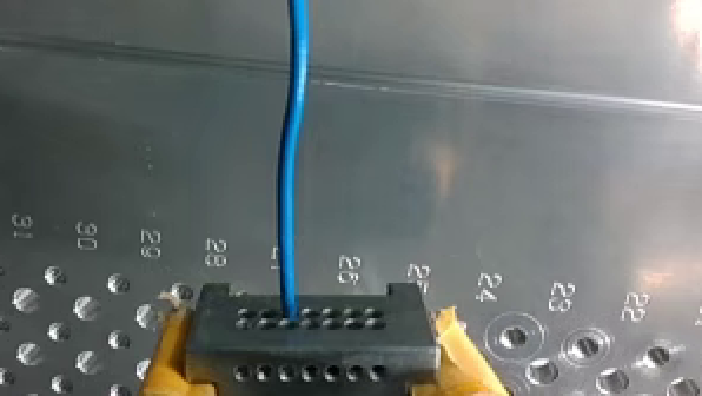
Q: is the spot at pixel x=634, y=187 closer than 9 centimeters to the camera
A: nope
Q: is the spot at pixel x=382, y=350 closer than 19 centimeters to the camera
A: yep
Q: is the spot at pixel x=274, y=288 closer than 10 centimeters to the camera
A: nope
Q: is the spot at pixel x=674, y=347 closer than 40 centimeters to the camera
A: yep
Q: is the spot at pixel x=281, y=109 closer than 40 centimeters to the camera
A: yep
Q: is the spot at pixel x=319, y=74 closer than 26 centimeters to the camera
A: yep
